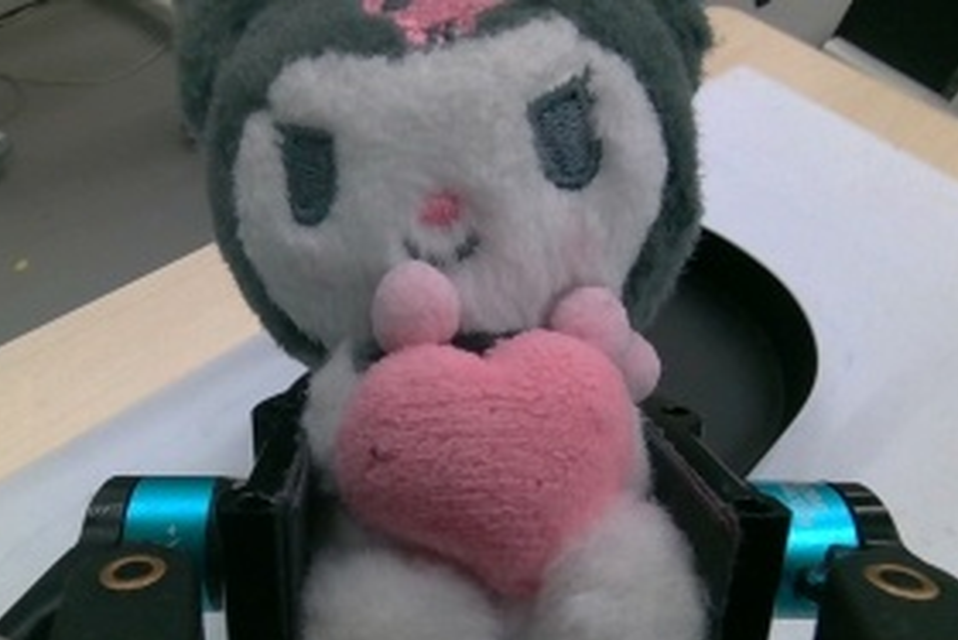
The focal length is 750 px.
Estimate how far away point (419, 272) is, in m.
0.07
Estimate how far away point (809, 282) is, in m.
0.41
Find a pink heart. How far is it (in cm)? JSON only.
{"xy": [484, 439], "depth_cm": 6.0}
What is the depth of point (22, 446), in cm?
33.7
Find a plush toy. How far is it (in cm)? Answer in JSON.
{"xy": [449, 138], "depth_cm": 6.4}
